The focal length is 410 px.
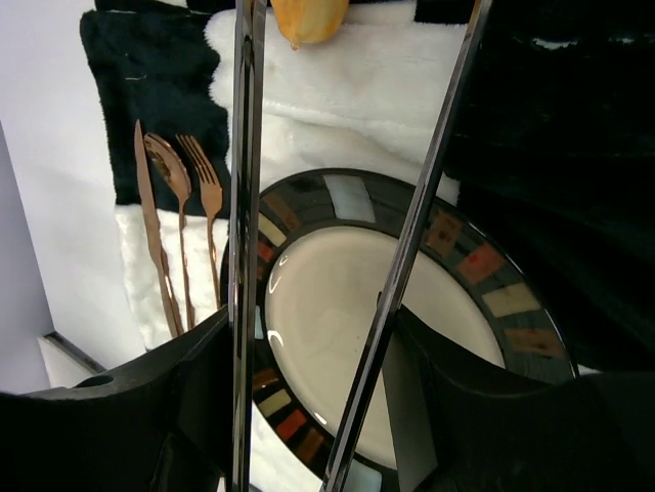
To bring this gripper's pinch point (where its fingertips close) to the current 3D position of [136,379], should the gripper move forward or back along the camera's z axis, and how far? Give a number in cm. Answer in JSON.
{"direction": "back", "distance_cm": 7.7}

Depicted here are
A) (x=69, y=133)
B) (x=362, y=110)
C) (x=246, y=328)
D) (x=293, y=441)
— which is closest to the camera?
(x=246, y=328)

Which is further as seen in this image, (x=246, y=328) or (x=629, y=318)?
(x=629, y=318)

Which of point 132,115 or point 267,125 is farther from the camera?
point 132,115

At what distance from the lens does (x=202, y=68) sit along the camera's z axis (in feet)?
0.808

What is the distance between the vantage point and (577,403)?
33 millimetres

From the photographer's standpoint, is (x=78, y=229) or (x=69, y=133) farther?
(x=78, y=229)

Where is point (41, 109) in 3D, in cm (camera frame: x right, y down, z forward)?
(-30.6, -14.8, 42.4)

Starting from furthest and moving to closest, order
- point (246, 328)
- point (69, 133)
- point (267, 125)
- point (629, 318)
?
point (69, 133) → point (267, 125) → point (629, 318) → point (246, 328)

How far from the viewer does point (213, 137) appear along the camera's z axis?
0.864 feet

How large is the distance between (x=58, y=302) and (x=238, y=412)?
1.913 feet

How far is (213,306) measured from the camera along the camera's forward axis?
327 millimetres

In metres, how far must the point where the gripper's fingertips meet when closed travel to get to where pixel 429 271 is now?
0.069

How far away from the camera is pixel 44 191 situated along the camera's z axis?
48.0cm

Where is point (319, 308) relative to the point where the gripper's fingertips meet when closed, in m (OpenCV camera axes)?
(-0.001, 0.017, 0.102)

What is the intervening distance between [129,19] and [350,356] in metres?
0.259

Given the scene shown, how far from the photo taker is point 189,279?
33.5 centimetres

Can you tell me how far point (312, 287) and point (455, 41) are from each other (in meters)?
0.152

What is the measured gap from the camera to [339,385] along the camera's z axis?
262mm

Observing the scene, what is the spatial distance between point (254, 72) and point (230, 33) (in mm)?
141

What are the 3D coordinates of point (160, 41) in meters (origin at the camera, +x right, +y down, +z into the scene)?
(-0.108, -0.132, 0.254)

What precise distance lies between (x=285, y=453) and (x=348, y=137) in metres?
0.260

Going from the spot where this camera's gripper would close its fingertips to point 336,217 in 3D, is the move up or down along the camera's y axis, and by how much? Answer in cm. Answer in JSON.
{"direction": "up", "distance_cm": 3.5}

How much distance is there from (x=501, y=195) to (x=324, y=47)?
10.3 centimetres

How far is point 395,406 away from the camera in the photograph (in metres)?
0.103

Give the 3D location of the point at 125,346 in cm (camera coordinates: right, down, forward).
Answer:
(-24.2, 11.6, 47.6)

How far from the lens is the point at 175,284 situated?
0.350m
